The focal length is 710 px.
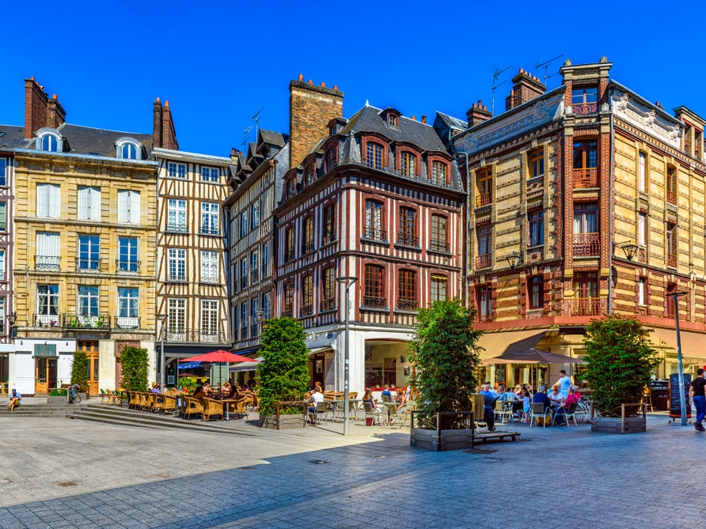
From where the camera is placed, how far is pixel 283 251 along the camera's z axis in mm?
29272

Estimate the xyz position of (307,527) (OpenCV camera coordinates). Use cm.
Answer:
(-41, 239, 647)

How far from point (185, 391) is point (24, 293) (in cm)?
1544

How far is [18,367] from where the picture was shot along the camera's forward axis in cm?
3310

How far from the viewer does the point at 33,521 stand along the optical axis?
6.91 metres

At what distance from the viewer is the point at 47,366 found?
33.8 metres

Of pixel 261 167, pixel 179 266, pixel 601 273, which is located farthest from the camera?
pixel 179 266

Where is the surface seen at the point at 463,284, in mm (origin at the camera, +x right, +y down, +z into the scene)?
(4138, 742, 26710)

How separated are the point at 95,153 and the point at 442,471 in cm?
3160

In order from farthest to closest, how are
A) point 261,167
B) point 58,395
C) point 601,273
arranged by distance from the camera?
point 261,167 → point 58,395 → point 601,273

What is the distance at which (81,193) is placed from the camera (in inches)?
1389

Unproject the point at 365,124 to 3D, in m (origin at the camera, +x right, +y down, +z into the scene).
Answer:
(0.45, -5.14, 26.14)

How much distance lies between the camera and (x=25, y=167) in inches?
1352

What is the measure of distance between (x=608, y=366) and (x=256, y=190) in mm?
21787

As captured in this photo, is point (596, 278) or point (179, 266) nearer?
point (596, 278)

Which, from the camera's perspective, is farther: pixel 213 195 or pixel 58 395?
pixel 213 195

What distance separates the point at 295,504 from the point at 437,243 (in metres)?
19.7

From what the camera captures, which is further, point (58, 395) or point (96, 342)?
point (96, 342)

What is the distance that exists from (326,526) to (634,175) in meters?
20.0

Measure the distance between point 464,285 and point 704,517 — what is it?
66.7ft

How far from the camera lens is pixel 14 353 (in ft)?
109

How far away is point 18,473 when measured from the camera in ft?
32.5

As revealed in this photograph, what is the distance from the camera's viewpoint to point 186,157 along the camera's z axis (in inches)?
1454
